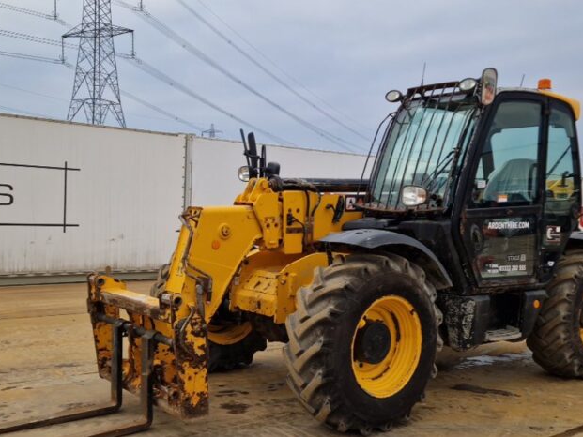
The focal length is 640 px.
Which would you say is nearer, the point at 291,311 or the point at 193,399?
the point at 193,399

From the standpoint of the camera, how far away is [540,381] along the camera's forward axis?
5.82 metres

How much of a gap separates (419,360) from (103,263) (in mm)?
9402

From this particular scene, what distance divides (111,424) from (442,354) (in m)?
3.71

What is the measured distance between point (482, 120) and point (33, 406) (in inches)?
162

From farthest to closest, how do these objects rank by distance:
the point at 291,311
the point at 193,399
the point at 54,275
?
the point at 54,275
the point at 291,311
the point at 193,399

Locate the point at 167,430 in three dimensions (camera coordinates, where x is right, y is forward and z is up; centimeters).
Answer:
(-83, 425, -142)

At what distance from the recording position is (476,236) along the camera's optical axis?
5.08 metres

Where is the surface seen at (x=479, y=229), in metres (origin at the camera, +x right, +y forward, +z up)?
(1.50, 5.10, -0.09)

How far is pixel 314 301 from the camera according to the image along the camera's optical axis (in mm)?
4064

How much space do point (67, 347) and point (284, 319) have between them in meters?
3.21

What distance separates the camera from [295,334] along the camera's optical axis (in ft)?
13.1

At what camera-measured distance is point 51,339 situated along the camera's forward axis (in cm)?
731

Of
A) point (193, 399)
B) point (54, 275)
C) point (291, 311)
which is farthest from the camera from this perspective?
point (54, 275)

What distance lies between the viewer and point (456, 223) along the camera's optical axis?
4958 millimetres

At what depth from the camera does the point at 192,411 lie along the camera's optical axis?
12.6 feet

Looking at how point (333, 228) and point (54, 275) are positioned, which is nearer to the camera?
point (333, 228)

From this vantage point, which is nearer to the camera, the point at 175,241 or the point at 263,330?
the point at 263,330

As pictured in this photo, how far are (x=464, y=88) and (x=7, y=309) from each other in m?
7.32

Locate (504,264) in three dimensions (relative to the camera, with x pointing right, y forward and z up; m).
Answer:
(1.76, 5.29, -0.38)

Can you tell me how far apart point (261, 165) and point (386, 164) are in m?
1.08

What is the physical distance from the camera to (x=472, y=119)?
16.9 feet

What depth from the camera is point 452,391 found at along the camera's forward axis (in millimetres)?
5400
